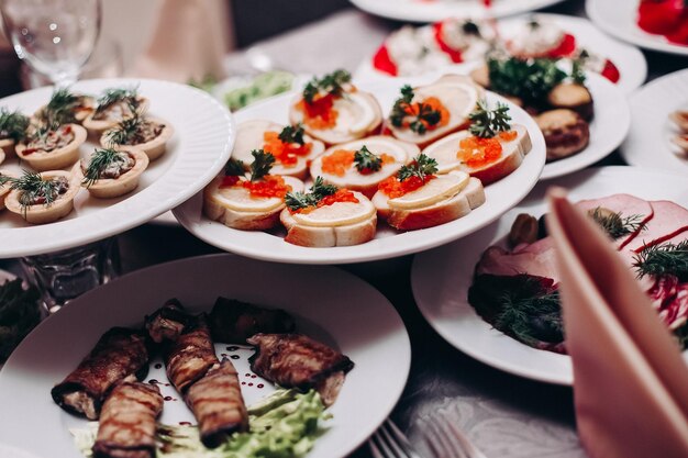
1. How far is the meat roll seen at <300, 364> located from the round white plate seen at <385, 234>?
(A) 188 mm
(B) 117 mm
B
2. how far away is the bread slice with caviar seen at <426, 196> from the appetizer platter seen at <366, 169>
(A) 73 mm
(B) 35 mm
A
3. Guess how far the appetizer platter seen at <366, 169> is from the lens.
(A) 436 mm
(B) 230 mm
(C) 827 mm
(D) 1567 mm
C
